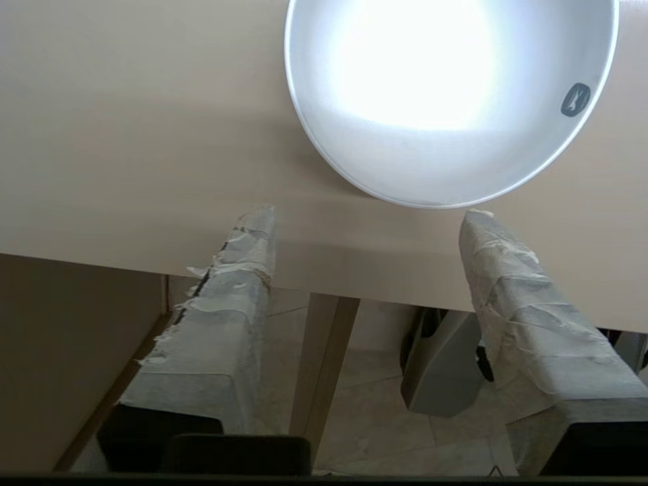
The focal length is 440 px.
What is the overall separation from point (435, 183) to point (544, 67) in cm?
6.6

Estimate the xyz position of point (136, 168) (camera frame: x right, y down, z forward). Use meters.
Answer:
(-0.100, -0.040, 0.237)

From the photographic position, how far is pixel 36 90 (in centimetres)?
22.3

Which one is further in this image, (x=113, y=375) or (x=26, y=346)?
(x=113, y=375)

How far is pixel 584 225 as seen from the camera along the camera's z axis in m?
0.242

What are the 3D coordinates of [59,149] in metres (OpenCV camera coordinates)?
(-0.139, -0.049, 0.234)

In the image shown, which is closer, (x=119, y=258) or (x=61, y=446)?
(x=119, y=258)

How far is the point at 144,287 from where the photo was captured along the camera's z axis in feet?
3.662

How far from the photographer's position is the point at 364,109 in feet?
0.678

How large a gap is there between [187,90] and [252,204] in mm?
66

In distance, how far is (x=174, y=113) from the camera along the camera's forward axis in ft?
0.740

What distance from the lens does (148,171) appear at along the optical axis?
9.35 inches

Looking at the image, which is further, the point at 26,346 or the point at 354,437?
the point at 354,437

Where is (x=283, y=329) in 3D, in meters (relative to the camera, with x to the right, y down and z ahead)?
(-0.124, 0.266, 1.349)

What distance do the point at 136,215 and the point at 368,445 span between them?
1449 mm

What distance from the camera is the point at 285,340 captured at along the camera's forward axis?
1.361 metres

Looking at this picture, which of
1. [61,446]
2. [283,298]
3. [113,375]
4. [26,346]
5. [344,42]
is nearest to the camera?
[344,42]

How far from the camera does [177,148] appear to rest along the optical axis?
0.233m

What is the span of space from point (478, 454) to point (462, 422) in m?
0.165

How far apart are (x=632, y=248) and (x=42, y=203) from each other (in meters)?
0.335

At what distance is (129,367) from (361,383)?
0.695 meters

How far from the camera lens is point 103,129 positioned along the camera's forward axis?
230 millimetres

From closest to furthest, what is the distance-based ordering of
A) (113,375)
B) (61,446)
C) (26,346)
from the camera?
1. (26,346)
2. (61,446)
3. (113,375)
